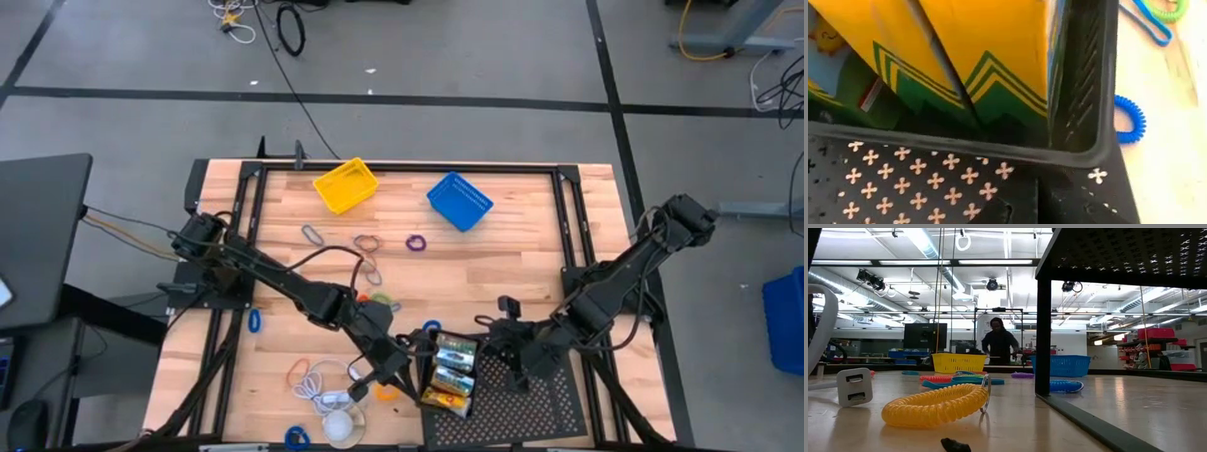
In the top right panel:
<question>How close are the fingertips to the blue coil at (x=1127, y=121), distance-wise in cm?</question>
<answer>19.9</answer>
